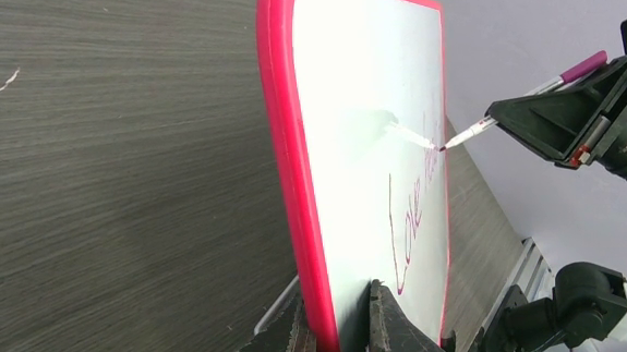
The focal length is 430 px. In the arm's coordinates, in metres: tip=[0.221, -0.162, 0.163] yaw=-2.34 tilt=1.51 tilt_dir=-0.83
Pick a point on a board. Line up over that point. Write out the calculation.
Board: pixel (350, 47)
Where the gripper would land: (340, 293)
Offset right in the image ≈ -0.041 m (measured parallel to the ground, though from here the point appears right of the landing spot)
Offset up in the image ≈ 0.044 m
Image right, in the arm's axes = (cos(yaw), sin(yaw)) = (cos(-2.34), sin(-2.34)) = (-0.696, -0.718)
Image up, in the arm's axes = (-sin(yaw), cos(yaw)) = (0.718, -0.696)
Move = offset right · image right + offset up · image up = -0.041 · (-0.696, -0.718) + 0.044 · (0.718, -0.696) = (0.060, -0.001) m
New position = tip + move = (0.221, -0.162) + (0.060, -0.001) = (0.281, -0.163) m
Distance to move = √(0.060² + (-0.001)²) = 0.060 m
Already lined up (within 0.02 m)? 0.060 ≥ 0.02, so no
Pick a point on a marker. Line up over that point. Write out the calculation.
Marker: pixel (597, 59)
Where the gripper would land: (340, 293)
Offset right in the image ≈ 0.232 m
Offset up in the image ≈ 0.288 m
Image right, in the arm's axes = (cos(yaw), sin(yaw)) = (cos(-2.34), sin(-2.34)) = (-0.696, -0.718)
Image up, in the arm's axes = (-sin(yaw), cos(yaw)) = (0.718, -0.696)
Move = offset right · image right + offset up · image up = 0.232 · (-0.696, -0.718) + 0.288 · (0.718, -0.696) = (0.045, -0.367) m
New position = tip + move = (0.221, -0.162) + (0.045, -0.367) = (0.266, -0.529) m
Distance to move = √(0.045² + (-0.367)²) = 0.370 m
Already lined up (within 0.02 m)? 0.370 ≥ 0.02, so no
